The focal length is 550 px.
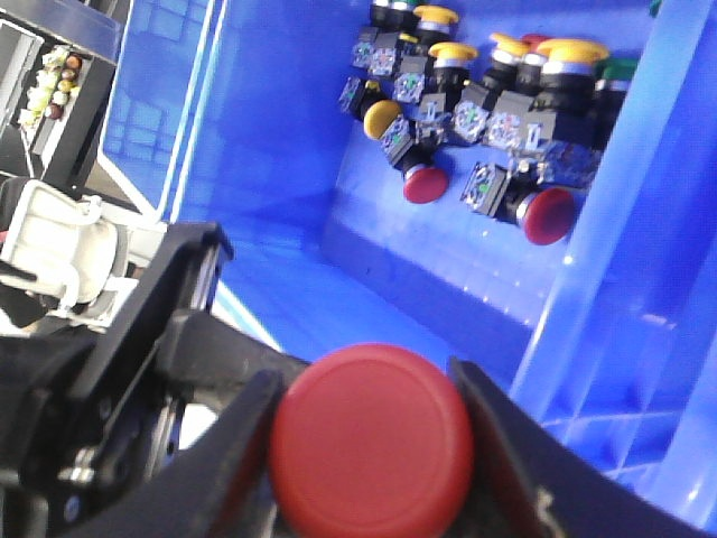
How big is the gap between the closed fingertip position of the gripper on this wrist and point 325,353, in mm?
241

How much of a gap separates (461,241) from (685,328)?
9.13 inches

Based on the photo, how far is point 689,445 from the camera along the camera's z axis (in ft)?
0.457

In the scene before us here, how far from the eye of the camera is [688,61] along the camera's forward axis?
0.168m

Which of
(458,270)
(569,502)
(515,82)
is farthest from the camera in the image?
(458,270)

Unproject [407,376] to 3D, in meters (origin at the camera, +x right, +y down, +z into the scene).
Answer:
(0.008, 0.021, 0.098)

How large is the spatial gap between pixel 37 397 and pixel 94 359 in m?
0.017

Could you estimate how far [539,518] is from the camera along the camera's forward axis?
0.065m

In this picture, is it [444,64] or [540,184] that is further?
[444,64]

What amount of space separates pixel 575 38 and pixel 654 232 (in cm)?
24.8

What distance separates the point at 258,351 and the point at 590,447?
0.454 feet

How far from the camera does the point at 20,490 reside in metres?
0.118

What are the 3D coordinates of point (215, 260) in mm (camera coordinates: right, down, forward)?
(-49, 1, 181)

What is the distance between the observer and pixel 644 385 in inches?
8.52

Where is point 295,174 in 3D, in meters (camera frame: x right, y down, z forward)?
(-0.071, -0.087, 0.575)

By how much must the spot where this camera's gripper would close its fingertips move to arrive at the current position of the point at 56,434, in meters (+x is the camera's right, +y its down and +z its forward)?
(-0.075, 0.011, 0.016)

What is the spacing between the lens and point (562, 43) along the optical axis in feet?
1.016

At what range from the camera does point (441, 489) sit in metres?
0.089

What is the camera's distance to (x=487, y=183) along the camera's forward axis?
388 mm

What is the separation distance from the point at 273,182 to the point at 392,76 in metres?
0.160

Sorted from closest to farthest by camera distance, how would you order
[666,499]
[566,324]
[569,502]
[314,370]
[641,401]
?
[569,502] < [314,370] < [666,499] < [566,324] < [641,401]

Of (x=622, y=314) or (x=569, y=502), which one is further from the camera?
(x=622, y=314)

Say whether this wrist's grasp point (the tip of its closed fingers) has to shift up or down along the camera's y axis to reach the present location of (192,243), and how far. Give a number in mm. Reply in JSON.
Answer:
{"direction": "up", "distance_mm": 36}

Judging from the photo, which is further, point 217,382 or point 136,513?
point 217,382

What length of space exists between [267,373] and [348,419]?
0.023 m

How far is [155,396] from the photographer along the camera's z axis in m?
0.164

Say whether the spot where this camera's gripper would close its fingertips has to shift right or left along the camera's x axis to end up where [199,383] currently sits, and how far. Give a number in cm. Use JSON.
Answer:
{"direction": "left", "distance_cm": 4.7}
